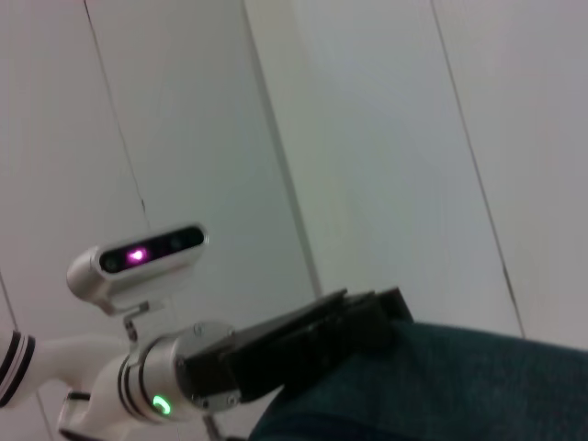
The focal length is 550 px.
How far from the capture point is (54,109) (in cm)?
138.3

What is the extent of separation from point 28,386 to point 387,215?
2.009 ft

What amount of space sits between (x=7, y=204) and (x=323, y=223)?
78.1 centimetres

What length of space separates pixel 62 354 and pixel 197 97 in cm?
107.6

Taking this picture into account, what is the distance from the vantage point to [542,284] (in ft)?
2.056

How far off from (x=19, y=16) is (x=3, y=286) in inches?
26.11

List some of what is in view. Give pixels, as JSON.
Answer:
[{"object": "bag", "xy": [441, 387]}]

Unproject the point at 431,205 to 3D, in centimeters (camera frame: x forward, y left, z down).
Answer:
(78.8, -18.6, -2.5)

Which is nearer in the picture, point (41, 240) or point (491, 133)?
point (491, 133)

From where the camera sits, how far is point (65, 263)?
4.670ft

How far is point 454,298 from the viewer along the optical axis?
0.813 m

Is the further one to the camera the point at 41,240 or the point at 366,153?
the point at 41,240

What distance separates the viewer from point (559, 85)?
52.0 cm

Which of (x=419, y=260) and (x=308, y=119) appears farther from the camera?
(x=308, y=119)

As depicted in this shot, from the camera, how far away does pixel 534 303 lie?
652mm

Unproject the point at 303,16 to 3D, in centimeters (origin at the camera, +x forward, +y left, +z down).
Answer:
(97.1, -0.6, -35.8)

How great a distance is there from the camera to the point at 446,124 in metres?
0.698

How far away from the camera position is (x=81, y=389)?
0.439 metres
